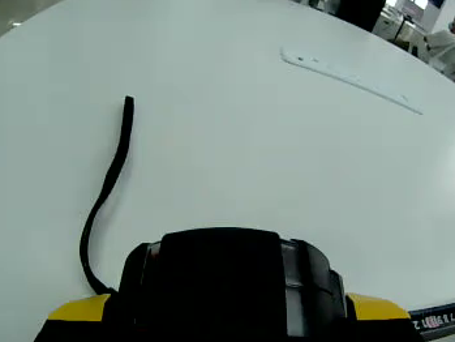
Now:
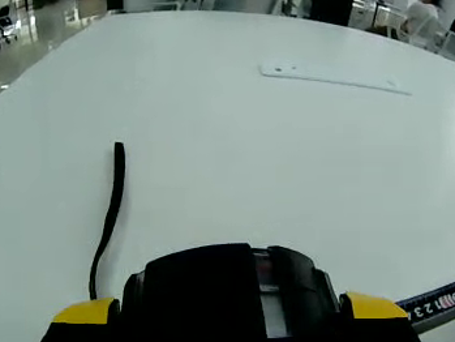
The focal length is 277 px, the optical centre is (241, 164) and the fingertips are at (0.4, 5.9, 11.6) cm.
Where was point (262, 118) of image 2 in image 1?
[277, 103]
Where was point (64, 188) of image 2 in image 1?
[67, 135]
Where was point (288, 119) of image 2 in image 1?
[302, 110]
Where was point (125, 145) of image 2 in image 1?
[135, 101]
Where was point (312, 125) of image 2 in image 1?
[323, 121]
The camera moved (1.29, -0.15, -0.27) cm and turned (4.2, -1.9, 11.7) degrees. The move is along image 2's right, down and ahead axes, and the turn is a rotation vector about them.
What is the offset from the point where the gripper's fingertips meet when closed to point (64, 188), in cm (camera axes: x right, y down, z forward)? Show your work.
In image 1: (67, 135)
Lens distortion: too large to triangulate
Estimated depth ≈ 20.4 cm
Right of the camera ≈ -15.3 cm
Down from the camera ≈ 2.1 cm
From the fingertips = (right, down, depth) - fingertips = (-15.3, 2.1, 20.4) - (0.4, 5.9, 11.6) = (-15.7, -3.8, 8.8) cm
Between the fingers? no
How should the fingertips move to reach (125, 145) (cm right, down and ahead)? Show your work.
In image 1: (135, 101)
Lens distortion: small
With the camera's turn undone = (135, 101) rotated by (-4.2, 1.9, -11.7) degrees = (138, 144)
Disparity in x = 138 - 125 = 13 px
Pixels from centre = 138 - 241 = -103 px
Depth = (focal length * move right - pixels from centre * move ahead) / disparity = (277 * 1.29 - (-103) * (-0.27)) / 13 = (357.33 - 27.81) / 13 = 329.52 / 13 = 25.3 cm
Right of the camera ≈ -11.2 cm
Down from the camera ≈ -1.8 cm
From the fingertips = (right, down, depth) - fingertips = (-11.2, -1.8, 25.3) - (0.4, 5.9, 11.6) = (-11.6, -7.7, 13.7) cm
Between the fingers? no
